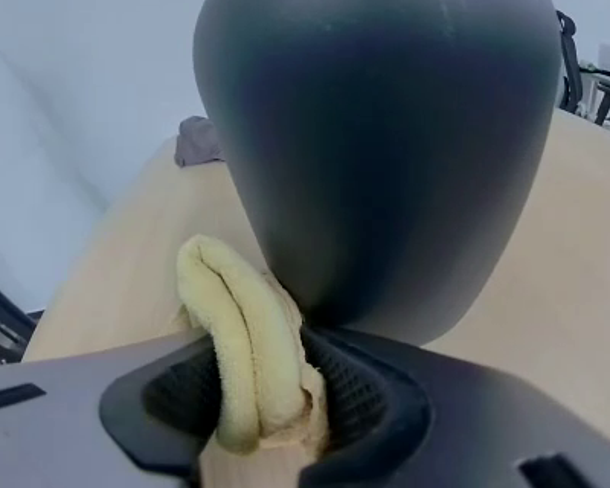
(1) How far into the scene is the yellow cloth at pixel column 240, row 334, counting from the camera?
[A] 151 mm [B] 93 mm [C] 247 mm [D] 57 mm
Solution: B
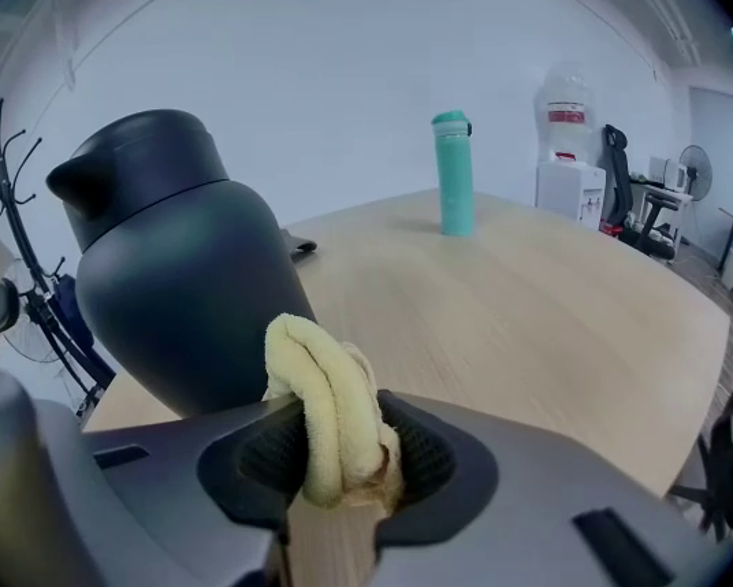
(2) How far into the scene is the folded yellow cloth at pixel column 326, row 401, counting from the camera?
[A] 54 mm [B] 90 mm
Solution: B
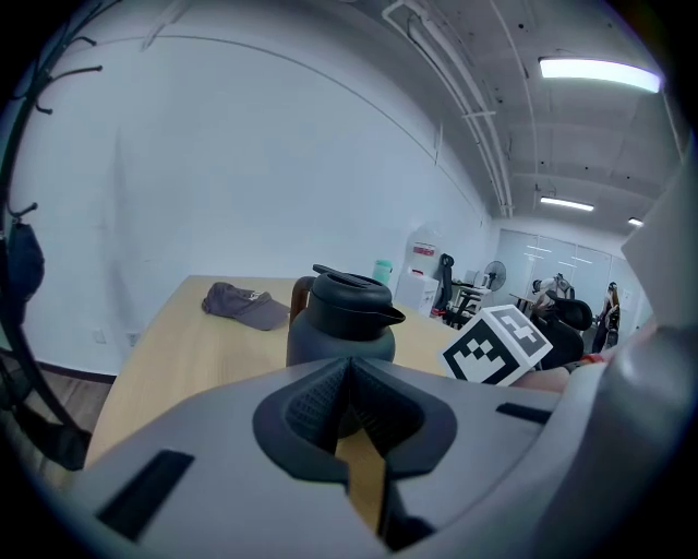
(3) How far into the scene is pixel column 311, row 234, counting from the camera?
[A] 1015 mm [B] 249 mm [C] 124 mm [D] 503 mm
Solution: A
